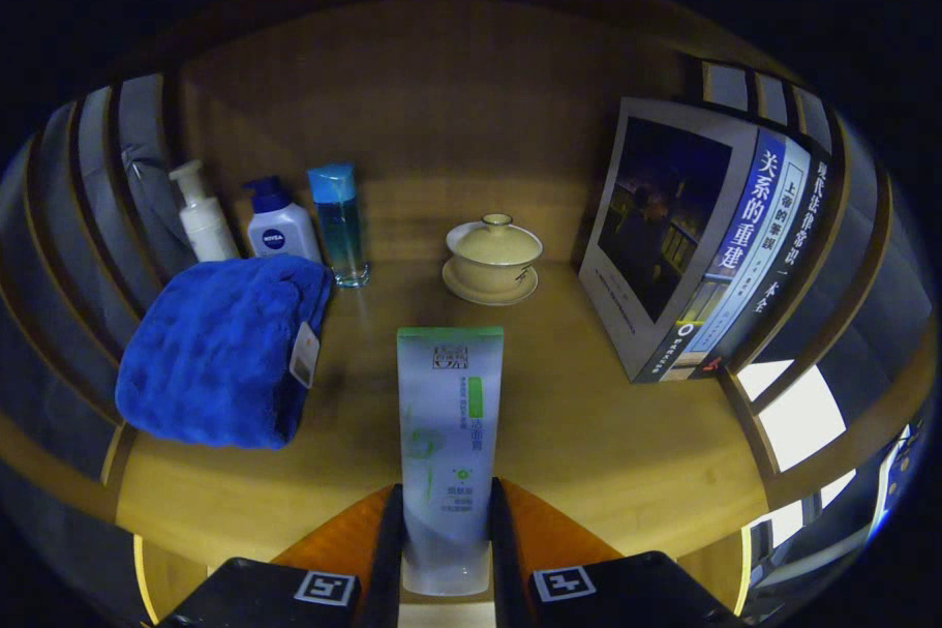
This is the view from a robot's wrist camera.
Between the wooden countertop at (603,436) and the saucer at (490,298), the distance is 6.6 in.
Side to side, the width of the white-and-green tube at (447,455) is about 1.3 in.
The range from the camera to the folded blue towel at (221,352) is 8.0 in.
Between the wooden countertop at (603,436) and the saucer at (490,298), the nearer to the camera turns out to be the wooden countertop.
